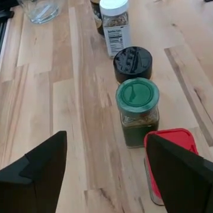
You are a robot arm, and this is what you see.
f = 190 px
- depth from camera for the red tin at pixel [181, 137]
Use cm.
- About 20.0cm.
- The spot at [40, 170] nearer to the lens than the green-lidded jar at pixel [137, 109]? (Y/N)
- Y.
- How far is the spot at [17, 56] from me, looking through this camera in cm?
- About 44.2cm.
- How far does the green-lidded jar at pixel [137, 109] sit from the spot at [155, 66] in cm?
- About 18.7cm.
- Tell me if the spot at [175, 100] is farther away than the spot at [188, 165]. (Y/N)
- Y.
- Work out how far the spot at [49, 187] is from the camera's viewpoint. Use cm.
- About 7.2cm.
